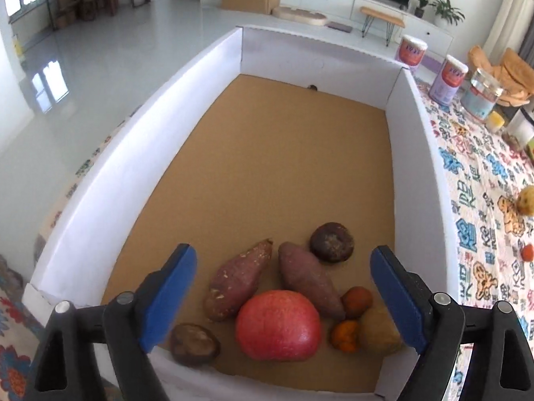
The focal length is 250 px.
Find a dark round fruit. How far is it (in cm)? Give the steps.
Pixel: (331, 241)
Edges: (316, 228), (349, 258)
Size in the image = sqrt((349 - 316)^2 + (258 - 228)^2) = 45 px
Physical size ≈ 4.4 cm
Distance = focal length * physical size / size in the image = 250 * 4.4 / 45 = 24.4 cm
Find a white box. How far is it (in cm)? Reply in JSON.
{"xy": [133, 163], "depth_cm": 21.0}
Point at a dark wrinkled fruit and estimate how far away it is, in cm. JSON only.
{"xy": [194, 343], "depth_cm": 15.6}
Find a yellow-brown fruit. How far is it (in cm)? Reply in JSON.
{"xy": [379, 329], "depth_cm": 15.7}
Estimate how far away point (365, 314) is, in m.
0.174
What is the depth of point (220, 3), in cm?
243.5
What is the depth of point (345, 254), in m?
0.224
